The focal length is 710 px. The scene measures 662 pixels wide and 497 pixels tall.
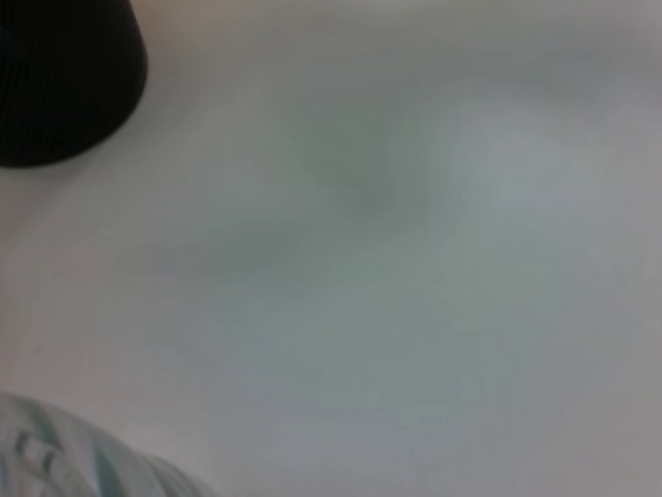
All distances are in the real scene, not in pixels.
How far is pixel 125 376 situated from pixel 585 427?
139mm

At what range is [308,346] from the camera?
0.723 ft

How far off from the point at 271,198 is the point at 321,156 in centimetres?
2.3

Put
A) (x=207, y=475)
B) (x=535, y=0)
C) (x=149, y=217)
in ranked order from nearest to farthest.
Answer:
(x=207, y=475)
(x=149, y=217)
(x=535, y=0)

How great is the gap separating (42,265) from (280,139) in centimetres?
9.0

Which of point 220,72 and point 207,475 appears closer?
point 207,475

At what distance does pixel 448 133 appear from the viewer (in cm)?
25.0

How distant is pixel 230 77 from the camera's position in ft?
0.845

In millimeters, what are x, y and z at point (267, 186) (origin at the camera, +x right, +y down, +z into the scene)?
(-22, -21, 241)

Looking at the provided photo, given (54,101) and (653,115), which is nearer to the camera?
(54,101)

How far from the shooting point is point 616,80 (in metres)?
0.258

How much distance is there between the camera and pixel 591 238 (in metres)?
0.235

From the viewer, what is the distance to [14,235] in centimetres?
23.3

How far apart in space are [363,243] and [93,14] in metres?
0.107

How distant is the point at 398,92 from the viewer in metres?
0.256

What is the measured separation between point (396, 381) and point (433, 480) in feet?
0.098

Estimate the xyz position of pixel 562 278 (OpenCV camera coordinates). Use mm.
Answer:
(74, 10, 230)

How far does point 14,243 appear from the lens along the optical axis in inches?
9.14

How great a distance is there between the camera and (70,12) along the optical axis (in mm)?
197

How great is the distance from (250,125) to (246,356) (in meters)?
0.083

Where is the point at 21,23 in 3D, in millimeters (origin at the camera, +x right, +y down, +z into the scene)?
(-82, -59, 187)

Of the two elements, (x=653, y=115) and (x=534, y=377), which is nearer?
(x=534, y=377)

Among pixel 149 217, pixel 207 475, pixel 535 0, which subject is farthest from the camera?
pixel 535 0
